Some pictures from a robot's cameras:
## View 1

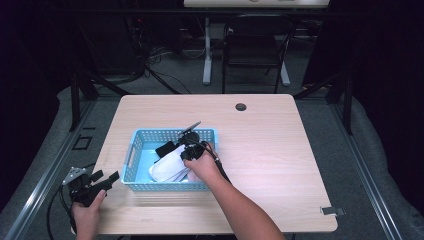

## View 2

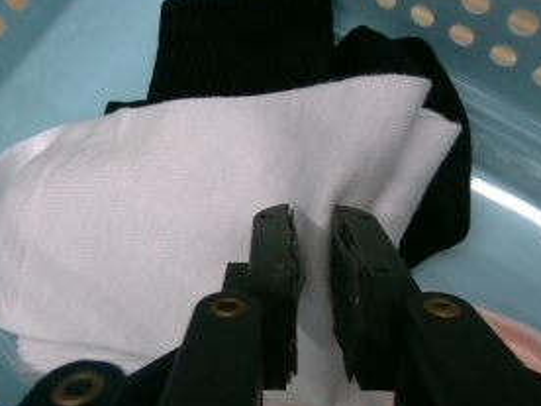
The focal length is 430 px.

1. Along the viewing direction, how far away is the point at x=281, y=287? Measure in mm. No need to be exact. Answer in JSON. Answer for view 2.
{"result_mm": 75}
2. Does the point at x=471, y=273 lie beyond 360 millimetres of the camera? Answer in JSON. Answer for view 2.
{"result": false}
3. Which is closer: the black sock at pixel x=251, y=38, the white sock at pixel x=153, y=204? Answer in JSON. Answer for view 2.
{"result": "white sock"}
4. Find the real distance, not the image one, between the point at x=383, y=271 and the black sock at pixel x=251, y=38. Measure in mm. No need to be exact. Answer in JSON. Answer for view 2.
{"result_mm": 117}
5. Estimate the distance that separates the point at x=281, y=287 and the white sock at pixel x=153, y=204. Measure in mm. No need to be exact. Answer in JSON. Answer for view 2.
{"result_mm": 73}
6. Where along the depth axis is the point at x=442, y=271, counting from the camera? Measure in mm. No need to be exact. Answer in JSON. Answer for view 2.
{"result_mm": 145}
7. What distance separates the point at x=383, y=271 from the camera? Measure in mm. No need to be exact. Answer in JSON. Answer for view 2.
{"result_mm": 77}
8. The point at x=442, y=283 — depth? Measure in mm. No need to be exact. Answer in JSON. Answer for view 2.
{"result_mm": 144}
